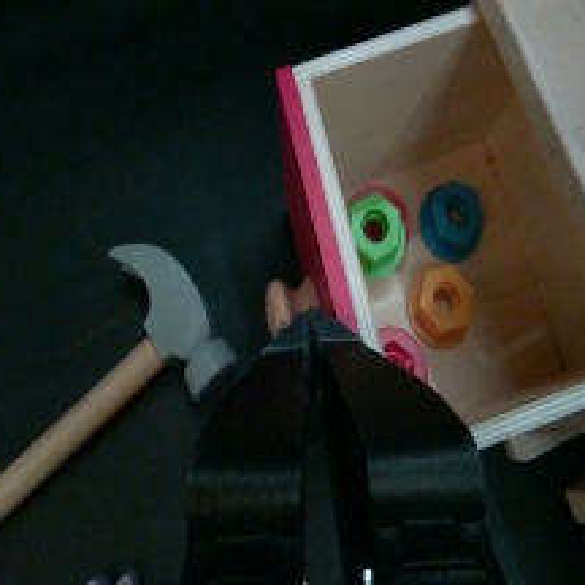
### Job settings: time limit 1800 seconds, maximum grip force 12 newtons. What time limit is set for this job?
The time limit is 1800 seconds.

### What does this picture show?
A dark gripper reaches toward the knob of an open wooden drawer with a pink front, which holds colourful toy nuts, while a hammer with a wooden handle lies on a dark surface beside it.

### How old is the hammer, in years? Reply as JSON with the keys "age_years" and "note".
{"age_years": null, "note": "The hammer's age can't be told from the photo."}

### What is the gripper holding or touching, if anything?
Its tips are at the drawer's knob, though the photo doesn't make clear whether they are gripping it.

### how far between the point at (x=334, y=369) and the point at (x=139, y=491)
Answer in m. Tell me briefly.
0.150 m

